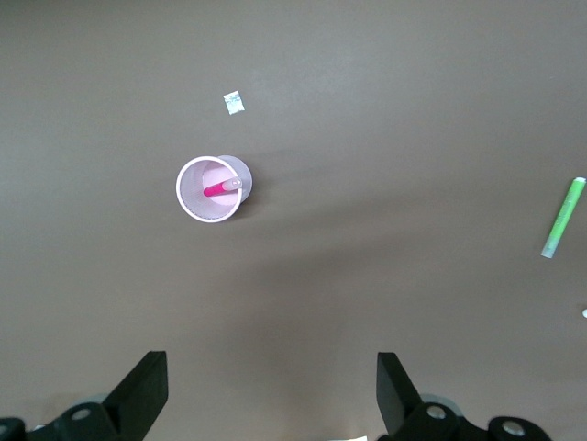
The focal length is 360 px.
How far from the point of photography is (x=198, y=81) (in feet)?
1.771

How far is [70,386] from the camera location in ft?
2.255

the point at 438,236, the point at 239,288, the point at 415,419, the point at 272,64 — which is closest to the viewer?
the point at 415,419

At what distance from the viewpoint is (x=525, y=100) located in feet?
1.701

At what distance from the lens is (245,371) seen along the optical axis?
65.6 cm

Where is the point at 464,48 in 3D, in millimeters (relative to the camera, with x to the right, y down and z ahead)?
(242, -253, 507)

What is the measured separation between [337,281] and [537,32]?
46.8 cm

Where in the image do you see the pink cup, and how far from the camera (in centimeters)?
(241, 171), 51.5 centimeters

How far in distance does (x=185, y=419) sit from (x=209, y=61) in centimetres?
65.2

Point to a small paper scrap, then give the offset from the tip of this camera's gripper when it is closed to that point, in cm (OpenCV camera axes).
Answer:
(233,102), offset (-8.6, -24.9, 38.0)

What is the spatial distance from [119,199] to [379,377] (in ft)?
1.848

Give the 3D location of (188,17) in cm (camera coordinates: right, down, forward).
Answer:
(-15.9, -30.4, 51.9)

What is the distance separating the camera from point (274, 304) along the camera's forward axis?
62.0cm

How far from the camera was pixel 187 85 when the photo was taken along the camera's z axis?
1.778 ft

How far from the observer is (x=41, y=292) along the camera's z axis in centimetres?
64.1

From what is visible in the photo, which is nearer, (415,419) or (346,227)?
(415,419)

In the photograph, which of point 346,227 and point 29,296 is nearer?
point 346,227

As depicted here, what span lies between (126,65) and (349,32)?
1.119 feet

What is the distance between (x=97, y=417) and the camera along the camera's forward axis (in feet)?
0.332
